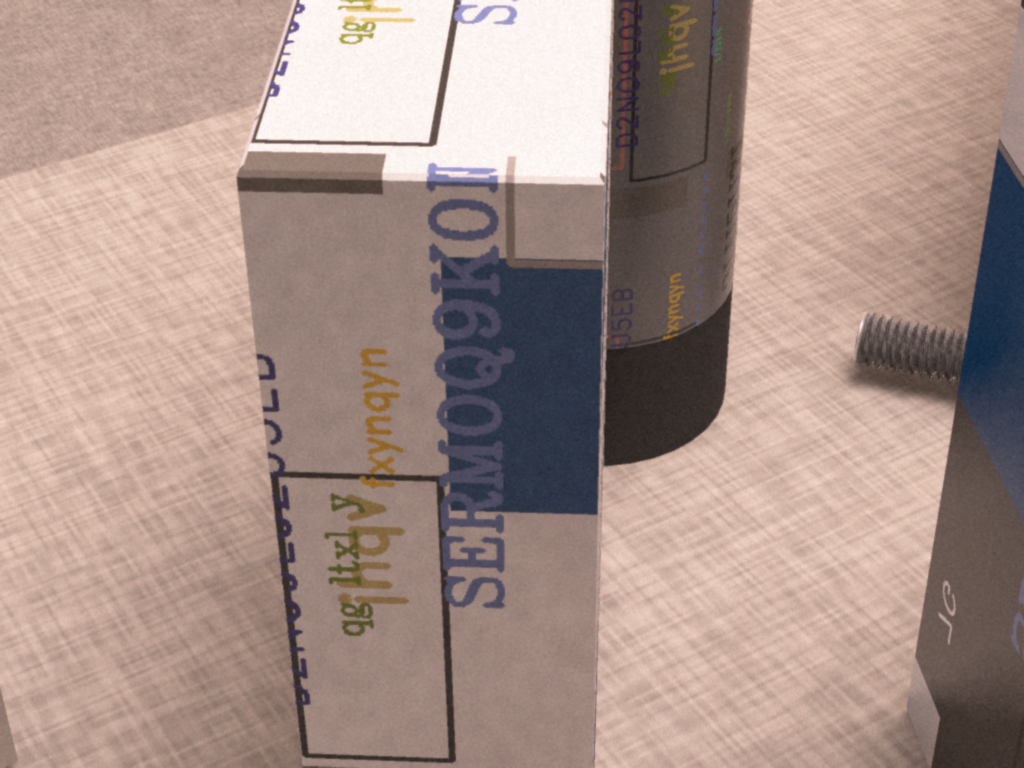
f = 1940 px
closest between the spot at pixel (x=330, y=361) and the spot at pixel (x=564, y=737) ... spot at pixel (x=330, y=361)
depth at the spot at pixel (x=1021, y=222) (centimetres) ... 35.7
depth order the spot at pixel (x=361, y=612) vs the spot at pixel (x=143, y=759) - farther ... spot at pixel (x=143, y=759)
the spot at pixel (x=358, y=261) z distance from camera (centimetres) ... 29.1
